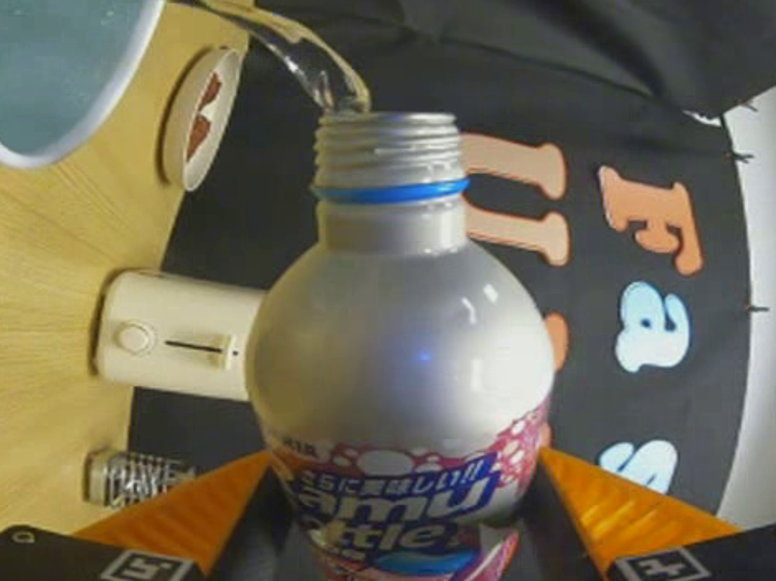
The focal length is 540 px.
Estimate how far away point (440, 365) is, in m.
0.092
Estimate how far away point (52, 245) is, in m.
0.321
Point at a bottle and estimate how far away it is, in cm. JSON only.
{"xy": [397, 342], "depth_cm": 9.3}
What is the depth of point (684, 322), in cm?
102.8
